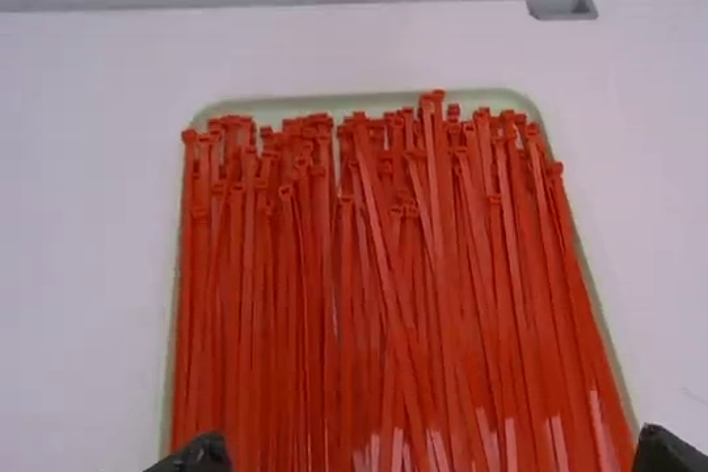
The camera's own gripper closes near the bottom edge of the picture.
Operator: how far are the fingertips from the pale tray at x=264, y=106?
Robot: 352 millimeters
